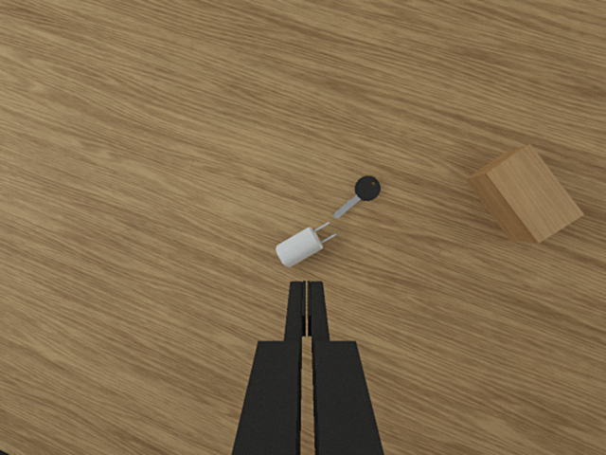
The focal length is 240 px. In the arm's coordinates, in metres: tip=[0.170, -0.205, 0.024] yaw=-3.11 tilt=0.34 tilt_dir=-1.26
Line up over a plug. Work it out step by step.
Plug: at (300, 246)
Where the gripper would land: (314, 266)
Offset right in the image ≈ -0.011 m
Offset up in the image ≈ 0.022 m
Image right, in the arm's axes = (cos(yaw), sin(yaw)) = (cos(-3.11), sin(-3.11)) = (-1.000, -0.032)
Image up, in the arm's axes = (-sin(yaw), cos(yaw)) = (0.032, -1.000)
Move = offset right × image right + offset up × image up = -0.011 × (-1.000, -0.032) + 0.022 × (0.032, -1.000) = (0.012, -0.022) m
Goal = tip + move = (0.170, -0.205) + (0.012, -0.022) = (0.182, -0.227) m
Distance to move = √(0.012² + (-0.022)²) = 0.025 m
Lined up before the move (within 0.02 m)? 0.025 ≥ 0.02, so no
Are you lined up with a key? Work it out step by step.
Key: at (362, 193)
Where the gripper would land: (314, 266)
Offset right in the image ≈ 0.046 m
Offset up in the image ≈ 0.072 m
Image right, in the arm's axes = (cos(yaw), sin(yaw)) = (cos(-3.11), sin(-3.11)) = (-1.000, -0.032)
Image up, in the arm's axes = (-sin(yaw), cos(yaw)) = (0.032, -1.000)
Move = offset right × image right + offset up × image up = 0.046 × (-1.000, -0.032) + 0.072 × (0.032, -1.000) = (-0.044, -0.073) m
Goal = tip + move = (0.170, -0.205) + (-0.044, -0.073) = (0.126, -0.278) m
Distance to move = √((-0.044)² + (-0.073)²) = 0.085 m
Lined up (within 0.02 m)? 0.085 ≥ 0.02, so no
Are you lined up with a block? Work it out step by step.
Block: at (524, 195)
Where the gripper would land: (314, 266)
Offset right in the image ≈ 0.170 m
Offset up in the image ≈ 0.066 m
Image right, in the arm's axes = (cos(yaw), sin(yaw)) = (cos(-3.11), sin(-3.11)) = (-1.000, -0.032)
Image up, in the arm's axes = (-sin(yaw), cos(yaw)) = (0.032, -1.000)
Move = offset right × image right + offset up × image up = 0.170 × (-1.000, -0.032) + 0.066 × (0.032, -1.000) = (-0.168, -0.071) m
Goal = tip + move = (0.170, -0.205) + (-0.168, -0.071) = (0.002, -0.276) m
Distance to move = √((-0.168)² + (-0.071)²) = 0.182 m
Lined up (within 0.02 m)? 0.182 ≥ 0.02, so no
